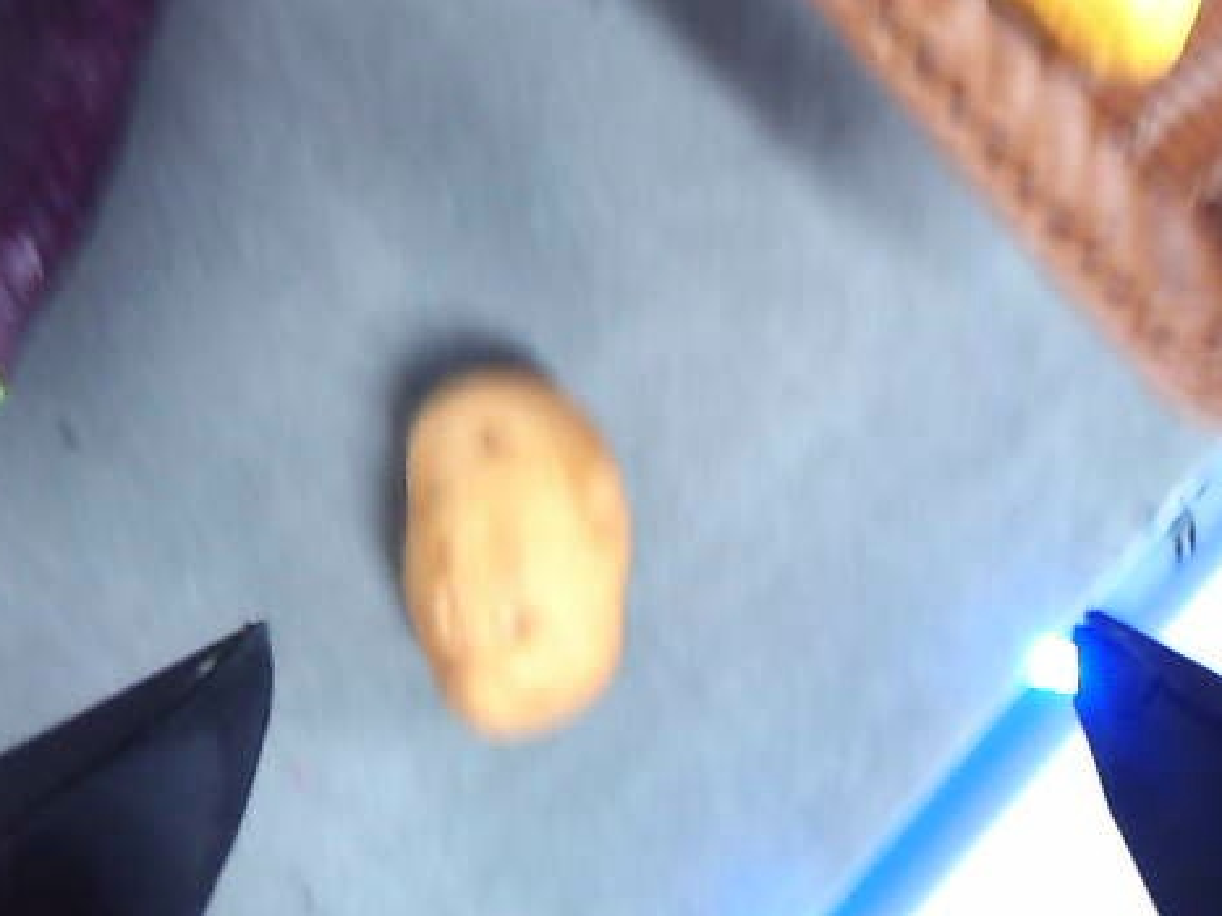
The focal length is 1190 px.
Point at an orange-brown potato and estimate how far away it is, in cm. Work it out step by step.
Location: (514, 545)
Opposite edges: (510, 739), (524, 373)
Size in pixels = sqrt((524 - 510)^2 + (739 - 373)^2) = 366 px
Real size ≈ 9.4 cm
Depth = focal length * real size / size in pixels = 1190 * 9.4 / 366 = 30.6 cm
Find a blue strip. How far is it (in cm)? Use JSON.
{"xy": [969, 833], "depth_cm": 38.3}
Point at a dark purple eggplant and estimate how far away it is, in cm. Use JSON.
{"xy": [24, 105], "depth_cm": 28.5}
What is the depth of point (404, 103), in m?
0.338
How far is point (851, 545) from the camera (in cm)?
37.4
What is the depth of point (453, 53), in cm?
34.2
